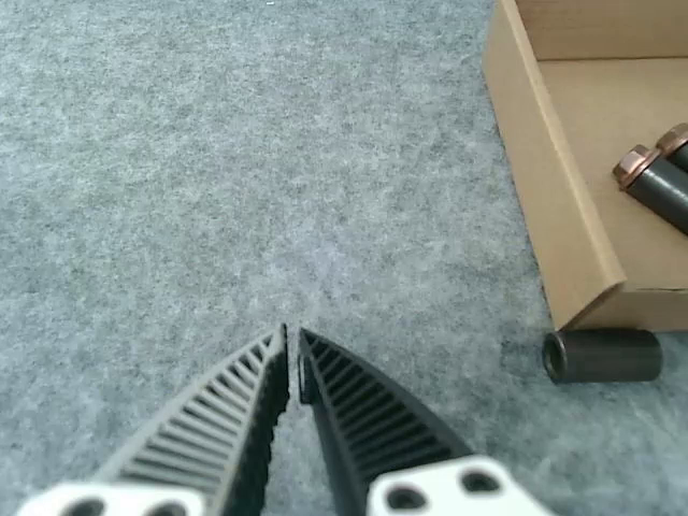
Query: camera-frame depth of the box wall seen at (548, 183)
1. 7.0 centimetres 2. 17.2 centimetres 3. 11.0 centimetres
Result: 2
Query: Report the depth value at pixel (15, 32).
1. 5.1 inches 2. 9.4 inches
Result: 2
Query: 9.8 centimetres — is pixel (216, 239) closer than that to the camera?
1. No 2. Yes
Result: 1
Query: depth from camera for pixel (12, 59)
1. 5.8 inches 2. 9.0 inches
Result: 2
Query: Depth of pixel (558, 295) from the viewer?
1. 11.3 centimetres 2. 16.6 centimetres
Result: 2
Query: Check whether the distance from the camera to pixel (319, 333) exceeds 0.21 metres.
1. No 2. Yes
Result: 1
